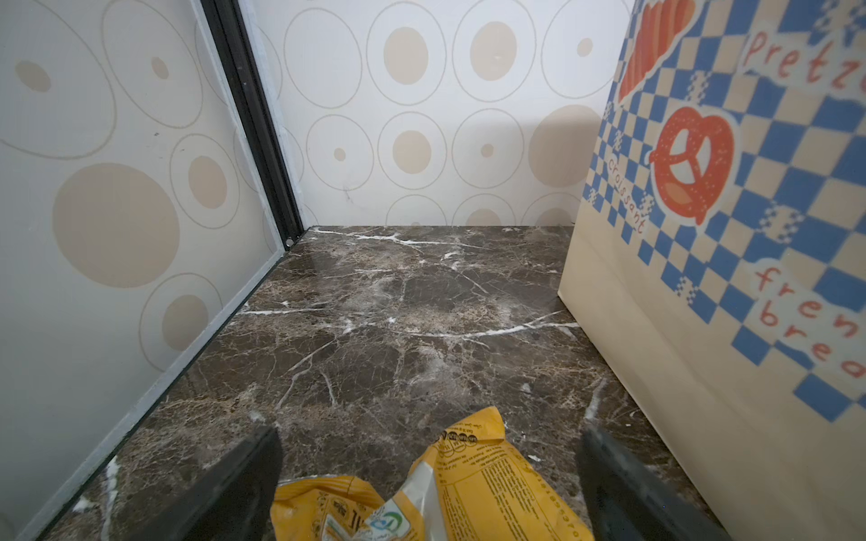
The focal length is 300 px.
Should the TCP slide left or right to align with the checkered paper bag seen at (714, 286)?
right
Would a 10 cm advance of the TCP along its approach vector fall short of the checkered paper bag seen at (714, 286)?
nope
